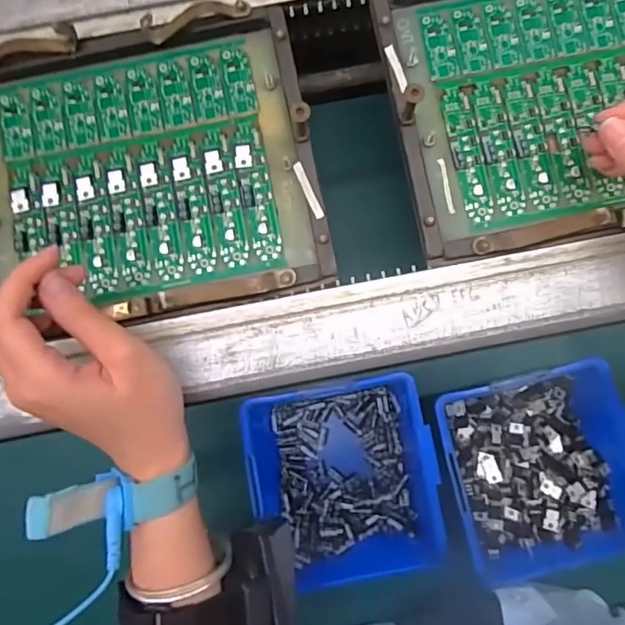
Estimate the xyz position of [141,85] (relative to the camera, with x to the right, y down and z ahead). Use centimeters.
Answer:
(-11.0, -14.7, 32.9)

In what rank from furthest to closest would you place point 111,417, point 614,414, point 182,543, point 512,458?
point 512,458 > point 614,414 > point 182,543 > point 111,417

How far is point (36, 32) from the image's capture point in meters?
0.322

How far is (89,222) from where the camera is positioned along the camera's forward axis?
326mm

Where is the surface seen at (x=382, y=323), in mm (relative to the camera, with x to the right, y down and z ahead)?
(41, 6, 308)

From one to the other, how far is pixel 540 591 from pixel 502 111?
0.323 m

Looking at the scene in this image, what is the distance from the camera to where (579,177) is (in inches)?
12.43

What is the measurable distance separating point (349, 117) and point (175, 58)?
239 mm

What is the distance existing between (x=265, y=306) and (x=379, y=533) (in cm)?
19.6

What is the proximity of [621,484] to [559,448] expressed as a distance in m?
0.043

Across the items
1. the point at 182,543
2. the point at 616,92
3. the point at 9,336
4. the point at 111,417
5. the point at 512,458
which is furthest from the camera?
the point at 512,458

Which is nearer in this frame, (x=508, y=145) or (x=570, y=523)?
(x=508, y=145)

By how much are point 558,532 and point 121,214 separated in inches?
14.42

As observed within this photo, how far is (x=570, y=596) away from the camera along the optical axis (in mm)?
380

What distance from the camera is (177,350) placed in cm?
30.9

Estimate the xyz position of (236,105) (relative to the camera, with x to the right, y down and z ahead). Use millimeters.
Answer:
(-49, -132, 326)

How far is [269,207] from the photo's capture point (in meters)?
0.323

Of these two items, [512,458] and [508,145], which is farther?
[512,458]

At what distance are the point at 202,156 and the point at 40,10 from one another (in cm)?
14.0

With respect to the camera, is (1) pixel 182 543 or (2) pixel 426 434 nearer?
(1) pixel 182 543

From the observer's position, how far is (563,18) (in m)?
0.320

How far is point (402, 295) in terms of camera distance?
12.18 inches

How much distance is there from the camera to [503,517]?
391 mm
